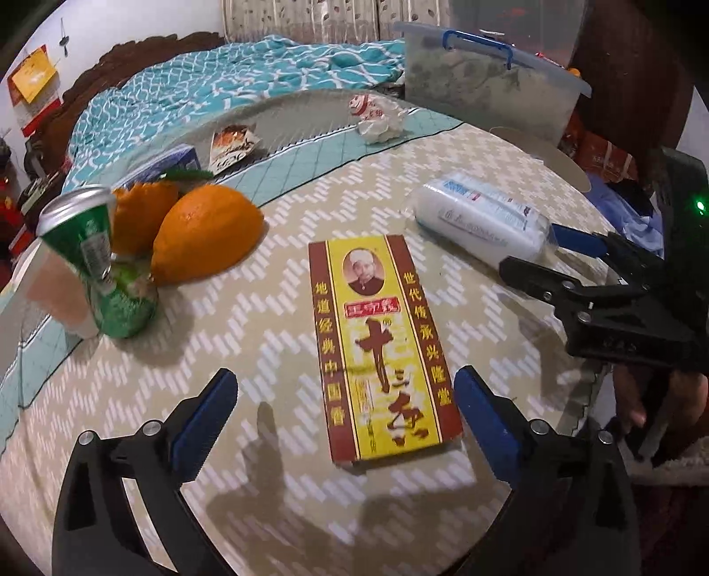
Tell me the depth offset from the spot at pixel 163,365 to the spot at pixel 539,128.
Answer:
approximately 0.244 metres
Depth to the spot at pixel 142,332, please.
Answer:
approximately 0.153 metres
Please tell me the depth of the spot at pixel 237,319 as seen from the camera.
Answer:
approximately 0.161 metres
